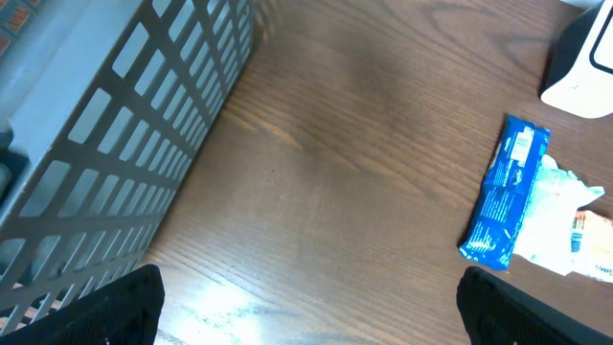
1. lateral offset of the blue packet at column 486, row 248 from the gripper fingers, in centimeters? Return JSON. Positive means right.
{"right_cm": 20.9}
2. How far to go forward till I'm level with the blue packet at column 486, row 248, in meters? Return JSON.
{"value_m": 0.217}
